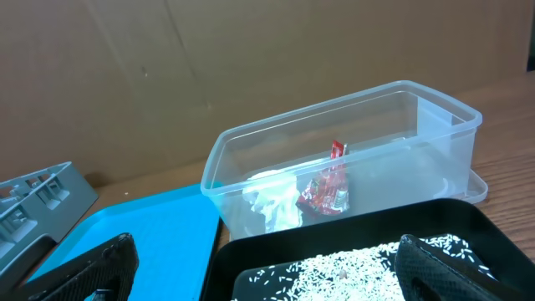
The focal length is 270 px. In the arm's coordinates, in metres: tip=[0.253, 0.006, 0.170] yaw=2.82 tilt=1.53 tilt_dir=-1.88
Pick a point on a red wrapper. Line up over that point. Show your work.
Red wrapper: at (323, 199)
Where the gripper would land: below the picture
Gap right in the picture ≈ 0.029 m
Gap up in the picture ≈ 0.182 m
Picture right, in the arm's axes = (cos(yaw), sin(yaw)) = (cos(2.82), sin(2.82)) = (-0.949, 0.316)
Picture up, in the arm's axes = (-sin(yaw), cos(yaw)) = (-0.316, -0.949)
Move = gap right × picture right + gap up × picture up = 0.029 × (-0.949, 0.316) + 0.182 × (-0.316, -0.949) = (-0.085, -0.164) m
Target = tip + move = (0.253, 0.006) + (-0.085, -0.164) = (0.168, -0.158) m
Length of the move = √((-0.085)² + (-0.164)²) = 0.185 m
Already lined up (within 0.02 m)? 0.185 ≥ 0.02, so no
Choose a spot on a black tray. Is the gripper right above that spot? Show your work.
Black tray: at (439, 216)
Where the gripper would land: below the picture
Gap right in the picture ≈ 0.138 m
Gap up in the picture ≈ 0.149 m
Picture right, in the arm's axes = (cos(yaw), sin(yaw)) = (cos(2.82), sin(2.82)) = (-0.949, 0.316)
Picture up, in the arm's axes = (-sin(yaw), cos(yaw)) = (-0.316, -0.949)
Move = gap right × picture right + gap up × picture up = 0.138 × (-0.949, 0.316) + 0.149 × (-0.316, -0.949) = (-0.178, -0.098) m
Target = tip + move = (0.253, 0.006) + (-0.178, -0.098) = (0.075, -0.092) m
Length of the move = √((-0.178)² + (-0.098)²) = 0.203 m
Lined up (within 0.02 m)? 0.203 ≥ 0.02, so no
